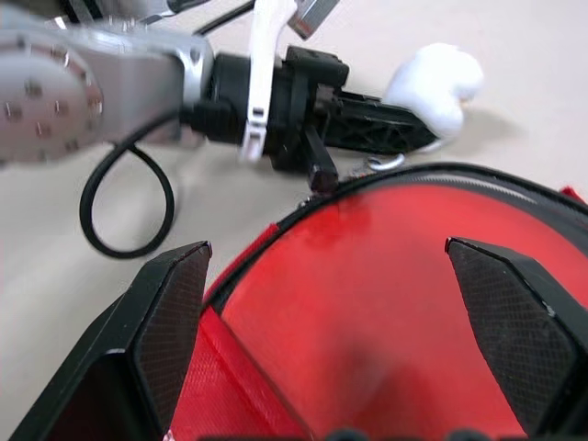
Let me know the depth of point (33,121).
[A] 15.1 cm
[B] 24.6 cm
[A]

In the actual world, point (341,200) is how far from point (413,174)?
[A] 5.1 cm
[B] 10.4 cm
[C] 2.5 cm
[D] 21.5 cm
[A]

Any idea how far point (265,412) is from point (33,121)?
[A] 15.0 cm
[B] 9.4 cm
[A]

depth of point (176,401)
[A] 7.5 cm
[B] 3.8 cm
[A]

What's the range from the camera to point (309,323)?
[A] 9.0 cm
[B] 4.9 cm
[C] 30.1 cm
[D] 16.4 cm
[D]

How far off is point (265,412) from whoever took this picture?
[A] 7.2 cm
[B] 13.6 cm
[C] 3.8 cm
[D] 2.0 cm
[B]

Can you tell how far point (341,200) is from the camera?
[A] 14.3 cm
[B] 20.7 cm
[B]

